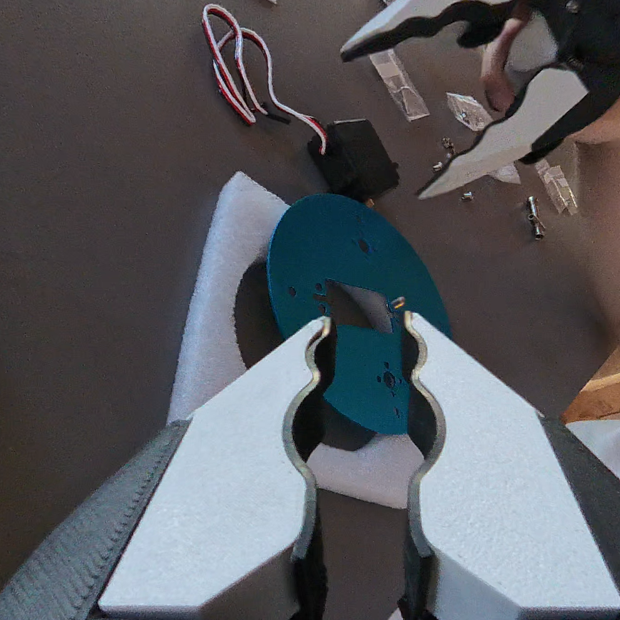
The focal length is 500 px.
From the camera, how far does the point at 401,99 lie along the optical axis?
0.385 m

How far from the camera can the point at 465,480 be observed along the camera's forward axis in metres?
0.076

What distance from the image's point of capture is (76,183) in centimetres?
18.6

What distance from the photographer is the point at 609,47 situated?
25.9cm

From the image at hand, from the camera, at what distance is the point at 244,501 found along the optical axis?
0.253 feet

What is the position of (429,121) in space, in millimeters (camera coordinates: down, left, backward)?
(-144, -97, -406)

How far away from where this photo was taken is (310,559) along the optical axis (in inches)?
2.76

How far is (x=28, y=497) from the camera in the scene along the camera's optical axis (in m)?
0.136

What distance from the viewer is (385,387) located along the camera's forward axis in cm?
22.2

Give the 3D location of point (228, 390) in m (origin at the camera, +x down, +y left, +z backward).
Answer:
(0.017, 0.016, -0.104)

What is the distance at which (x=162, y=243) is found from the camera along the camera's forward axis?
7.78 inches
